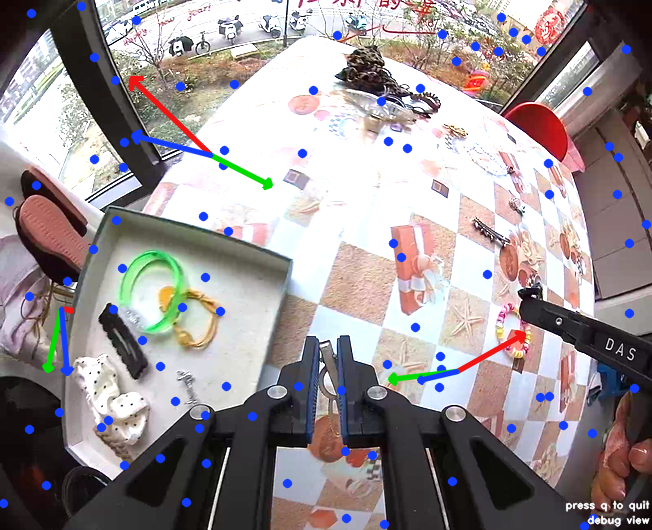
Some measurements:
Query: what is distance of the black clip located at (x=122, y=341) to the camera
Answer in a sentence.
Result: The black clip located at (x=122, y=341) appears at a camera distance of 177mm.
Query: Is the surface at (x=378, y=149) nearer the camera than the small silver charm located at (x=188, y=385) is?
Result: nope
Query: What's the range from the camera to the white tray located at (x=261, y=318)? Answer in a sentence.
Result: Looking through the camera, the white tray located at (x=261, y=318) is about 210mm away.
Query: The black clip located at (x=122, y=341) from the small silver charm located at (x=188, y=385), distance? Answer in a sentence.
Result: As the crow flies, the black clip located at (x=122, y=341) to the small silver charm located at (x=188, y=385) is 82mm.
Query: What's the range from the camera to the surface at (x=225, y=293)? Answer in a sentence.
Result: The depth of the surface at (x=225, y=293) is 209mm.
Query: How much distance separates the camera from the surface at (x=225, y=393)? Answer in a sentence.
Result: The distance from the camera to the surface at (x=225, y=393) is 189mm.
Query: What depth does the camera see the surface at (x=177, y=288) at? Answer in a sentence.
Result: From the lens, the surface at (x=177, y=288) is about 185mm away.
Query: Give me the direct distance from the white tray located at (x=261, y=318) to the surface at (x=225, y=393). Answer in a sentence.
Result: Taking depth into account, the white tray located at (x=261, y=318) and the surface at (x=225, y=393) are 75mm apart.
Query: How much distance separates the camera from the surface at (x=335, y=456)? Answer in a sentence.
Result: The depth at the surface at (x=335, y=456) is 192mm.
